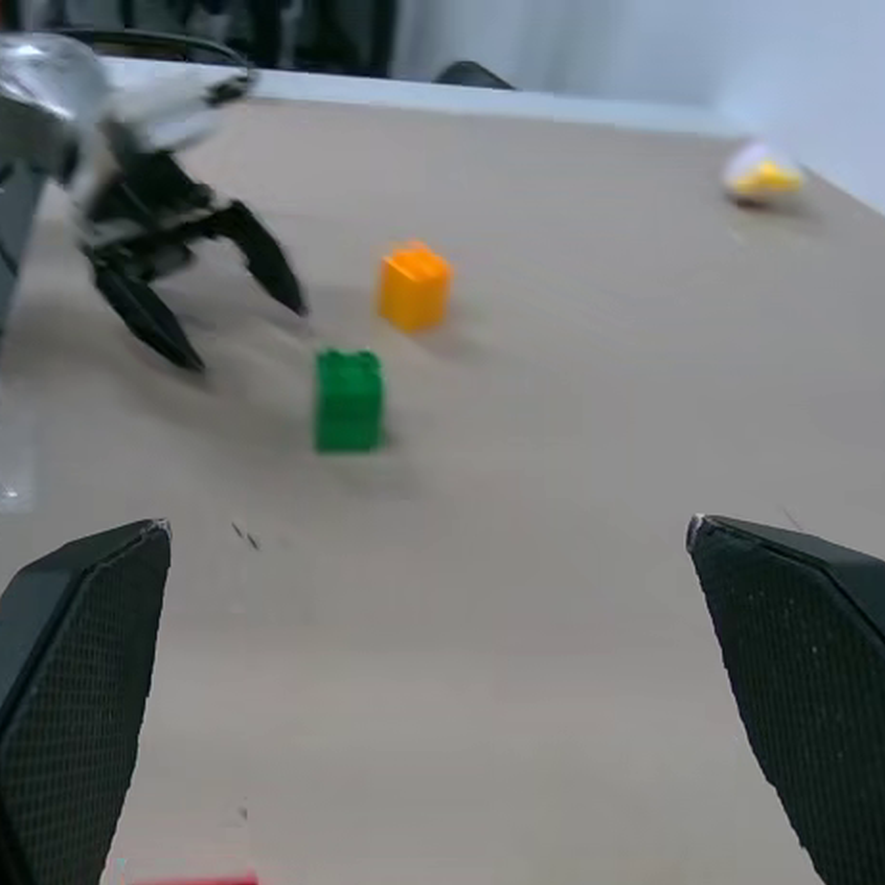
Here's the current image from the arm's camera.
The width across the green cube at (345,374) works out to 3.0 cm.
